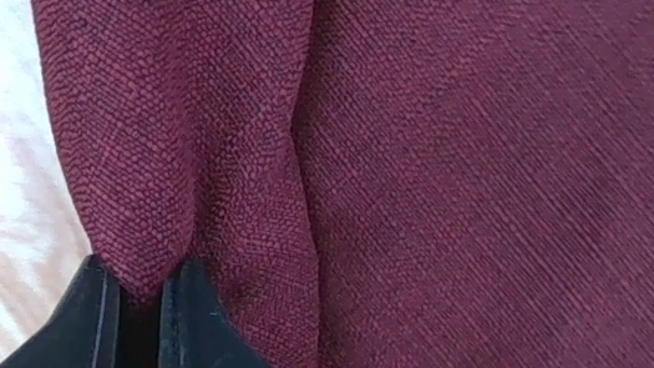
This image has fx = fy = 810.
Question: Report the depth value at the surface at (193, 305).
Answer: around 11.5 cm

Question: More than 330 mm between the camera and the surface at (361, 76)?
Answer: no

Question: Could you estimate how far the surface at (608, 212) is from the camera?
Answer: around 16.5 cm

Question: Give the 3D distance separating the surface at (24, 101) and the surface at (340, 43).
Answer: around 6.4 cm

